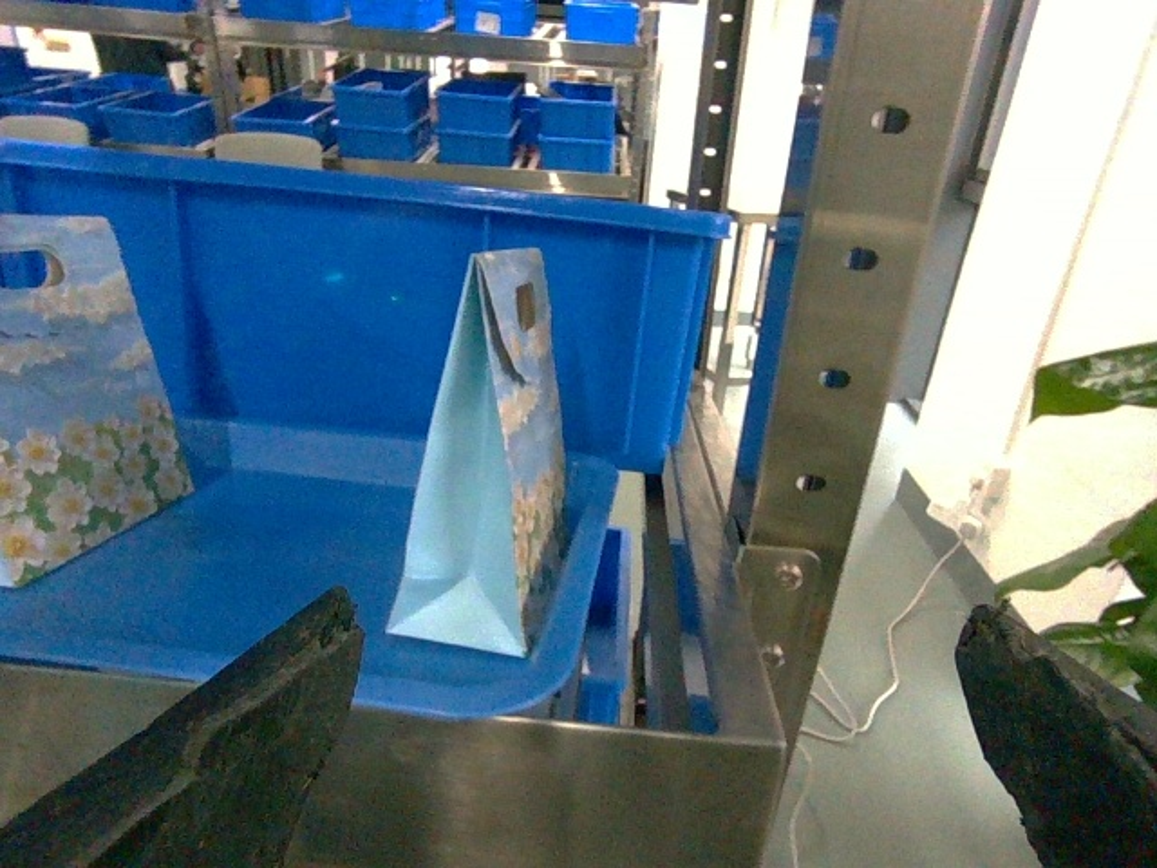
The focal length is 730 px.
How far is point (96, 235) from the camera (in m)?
0.369
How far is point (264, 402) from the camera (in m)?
0.473
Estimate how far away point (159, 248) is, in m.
0.437
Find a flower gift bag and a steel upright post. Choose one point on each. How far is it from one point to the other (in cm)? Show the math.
Flower gift bag: pixel (82, 416), depth ≈ 34.8 cm
Steel upright post: pixel (868, 326), depth ≈ 28.8 cm
Gap across the image ≈ 35.6 cm
Depth gap = 34.8 − 28.8 = 6.0 cm
Distance = √(gap across the image² + depth gap²) = √(35.6² + 6.0²) = 36.1 cm
